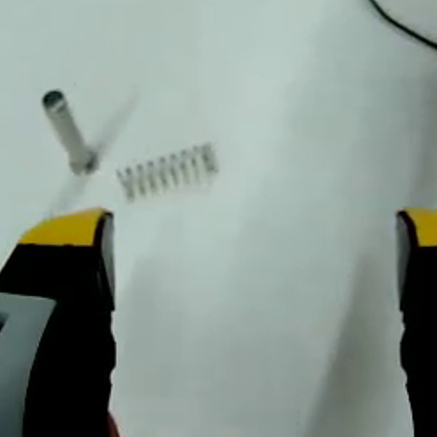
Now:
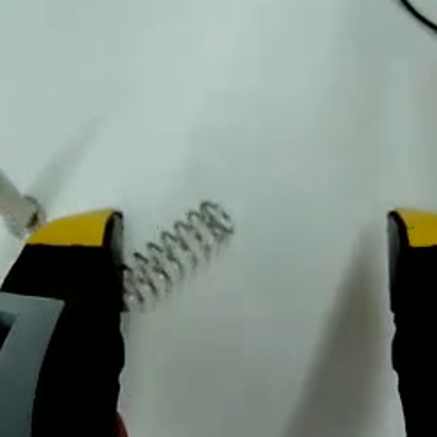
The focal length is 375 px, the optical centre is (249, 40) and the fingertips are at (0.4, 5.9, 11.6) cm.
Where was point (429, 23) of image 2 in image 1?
[400, 26]
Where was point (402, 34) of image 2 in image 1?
[376, 37]
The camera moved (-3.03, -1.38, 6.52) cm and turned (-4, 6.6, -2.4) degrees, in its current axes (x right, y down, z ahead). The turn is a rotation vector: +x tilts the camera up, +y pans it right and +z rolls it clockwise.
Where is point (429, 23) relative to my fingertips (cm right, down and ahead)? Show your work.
In image 1: (400, 26)
Lens distortion: noticeable, but triangulation still works here
With the camera's turn undone = (400, 26) rotated by (4, -6.6, 2.4) degrees = (353, 6)
Disparity in x = 353 - 429 = -76 px
Pixels from centre = 353 - 249 = 104 px
Depth = (focal length × move right - pixels from centre × move ahead) / disparity = (375 × (-3.03) - 104 × 6.52) / (-76) = (-1136.25 - 678.08) / (-76) = -1814.33 / (-76) = 23.9 cm
Right of the camera ≈ 12.5 cm
Down from the camera ≈ -1.2 cm
Offset = (right, down, depth) - fingertips = (12.5, -1.2, 23.9) - (0.4, 5.9, 11.6) = (12.1, -7.1, 12.3) cm
Would closing now pinch that exact spot? no
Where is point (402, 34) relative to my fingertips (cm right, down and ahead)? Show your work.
In image 1: (376, 37)
Lens distortion: noticeable, but triangulation still works here
With the camera's turn undone = (376, 37) rotated by (4, -6.6, 2.4) degrees = (330, 16)
Disparity in x = 330 - 402 = -72 px
Pixels from centre = 330 - 249 = 81 px
Depth = (focal length × move right - pixels from centre × move ahead) / disparity = (375 × (-3.03) - 81 × 6.52) / (-72) = (-1136.25 - 528.12) / (-72) = -1664.37 / (-72) = 23.1 cm
Right of the camera ≈ 10.1 cm
Down from the camera ≈ -0.4 cm
Offset = (right, down, depth) - fingertips = (10.1, -0.4, 23.1) - (0.4, 5.9, 11.6) = (9.7, -6.3, 11.5) cm
Would closing now pinch that exact spot? no
